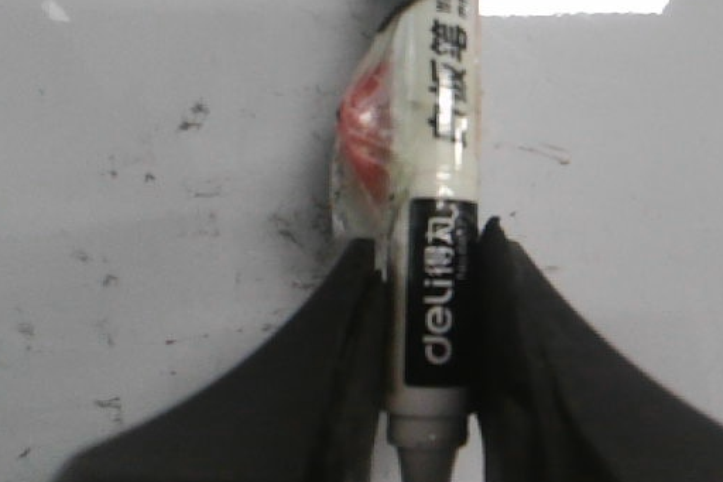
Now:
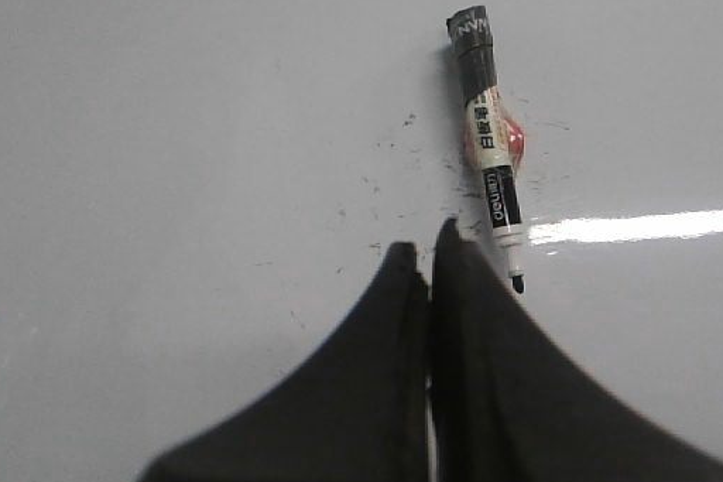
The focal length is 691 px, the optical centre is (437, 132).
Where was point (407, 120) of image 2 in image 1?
[188, 120]
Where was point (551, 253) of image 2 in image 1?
hidden
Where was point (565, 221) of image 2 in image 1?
hidden
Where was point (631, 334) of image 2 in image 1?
out of view
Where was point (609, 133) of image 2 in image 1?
[650, 183]
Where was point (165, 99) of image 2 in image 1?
out of view
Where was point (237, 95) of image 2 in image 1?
out of view
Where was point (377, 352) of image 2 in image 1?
on the gripper
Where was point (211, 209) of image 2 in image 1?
out of view
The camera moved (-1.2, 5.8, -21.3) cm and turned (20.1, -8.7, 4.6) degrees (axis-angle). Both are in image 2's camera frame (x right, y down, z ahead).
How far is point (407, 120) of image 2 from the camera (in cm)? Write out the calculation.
In image 1: (188, 120)
Lens distortion: small
Corrected for the turn = (188, 120) rotated by (-20.1, 8.7, -4.6) degrees = (300, 383)
Shift in y = 383 - 120 = 263 px
Pixels from centre = 383 - 132 = 251 px
Depth = (focal length · move down - pixels from centre · move ahead) / shift = (691 · 5.8 - 251 · (-21.3)) / 263 = (4007.8 - (-5346.3)) / 263 = 9354.1 / 263 = 35.6 cm
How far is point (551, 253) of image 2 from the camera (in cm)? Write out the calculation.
In image 1: hidden, so can't triangulate
Estimated depth ≈ 33.8 cm
